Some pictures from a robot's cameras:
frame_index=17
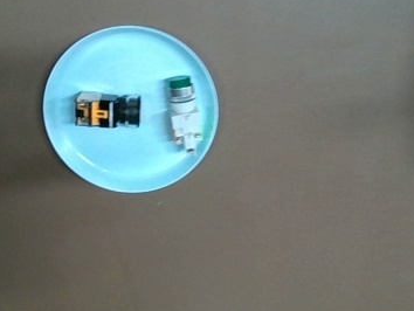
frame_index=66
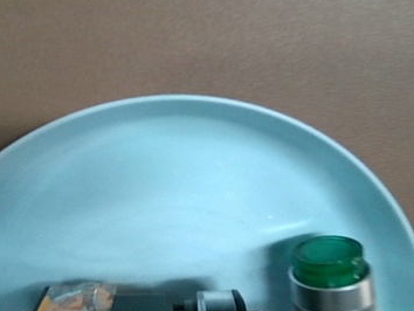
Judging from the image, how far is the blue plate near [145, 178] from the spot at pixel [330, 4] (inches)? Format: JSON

{"value_in": 3.4}

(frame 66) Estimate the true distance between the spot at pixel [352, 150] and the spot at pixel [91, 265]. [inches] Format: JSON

{"value_in": 4.1}

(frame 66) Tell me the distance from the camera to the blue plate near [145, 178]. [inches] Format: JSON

{"value_in": 6.1}

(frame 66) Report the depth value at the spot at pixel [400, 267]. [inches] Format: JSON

{"value_in": 6.5}

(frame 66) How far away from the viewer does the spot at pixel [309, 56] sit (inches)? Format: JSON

{"value_in": 6.3}

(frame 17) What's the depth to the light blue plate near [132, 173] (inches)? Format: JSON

{"value_in": 20.3}

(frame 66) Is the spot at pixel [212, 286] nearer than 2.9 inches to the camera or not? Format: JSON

{"value": false}

